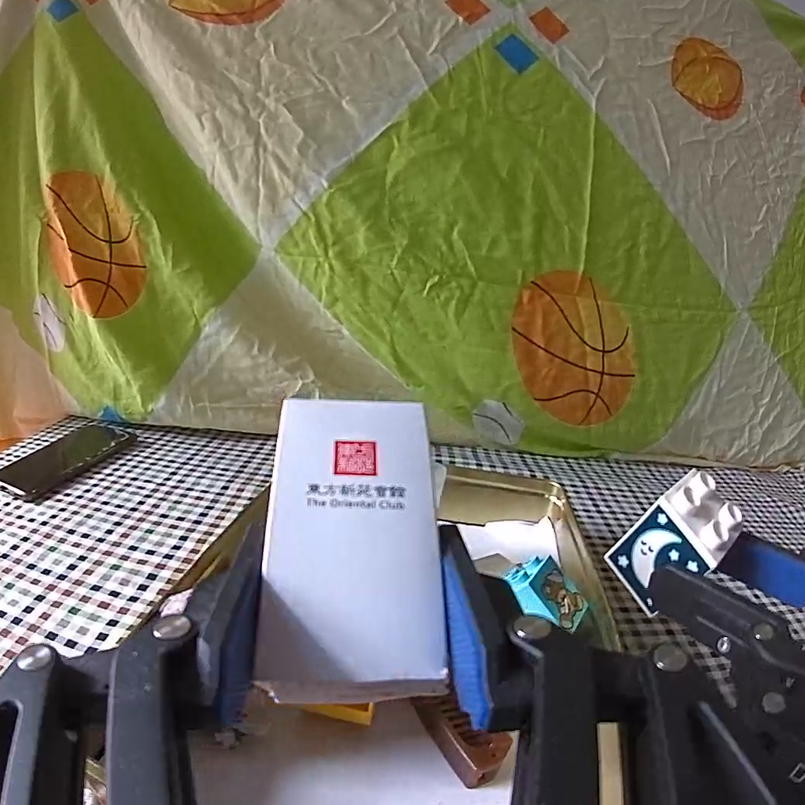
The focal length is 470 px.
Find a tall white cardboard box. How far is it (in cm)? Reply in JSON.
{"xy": [350, 606], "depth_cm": 9.6}
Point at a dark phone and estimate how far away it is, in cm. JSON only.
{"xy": [37, 474], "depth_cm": 35.1}
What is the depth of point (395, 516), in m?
0.109
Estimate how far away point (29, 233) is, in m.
0.416
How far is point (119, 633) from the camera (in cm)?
21.1
